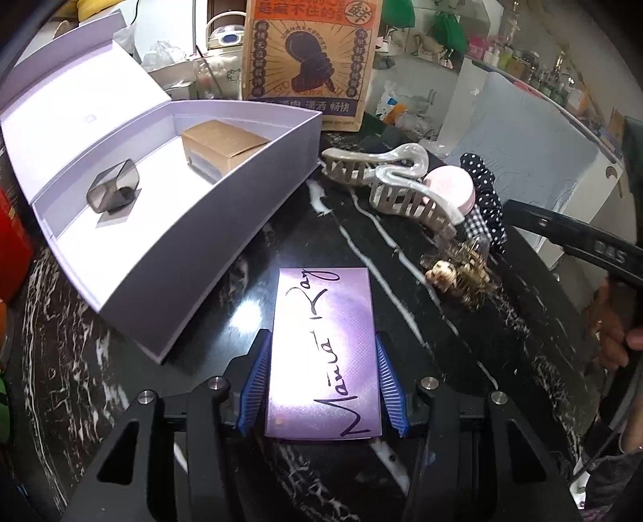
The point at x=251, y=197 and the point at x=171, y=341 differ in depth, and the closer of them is the point at x=171, y=341.
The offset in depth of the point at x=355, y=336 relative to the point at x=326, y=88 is -12 cm.
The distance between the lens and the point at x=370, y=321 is 12 cm.
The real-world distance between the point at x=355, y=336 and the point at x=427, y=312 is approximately 6 cm.
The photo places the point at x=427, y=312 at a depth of 15 cm.
